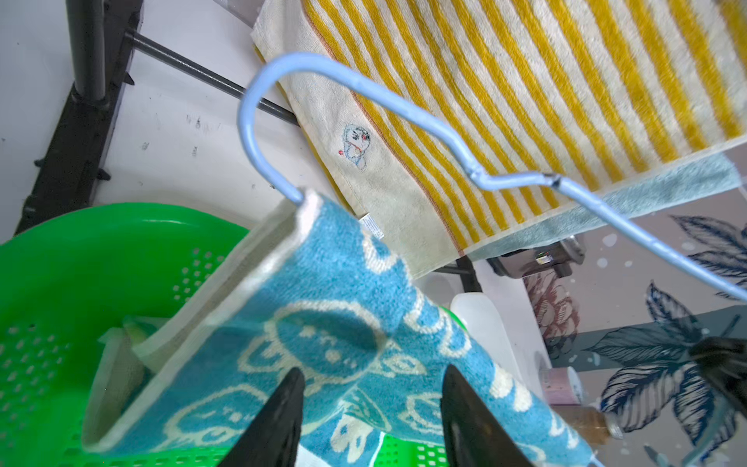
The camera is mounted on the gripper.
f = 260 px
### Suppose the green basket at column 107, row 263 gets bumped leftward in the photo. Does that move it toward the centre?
No

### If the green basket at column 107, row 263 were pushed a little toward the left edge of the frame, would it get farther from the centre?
Yes

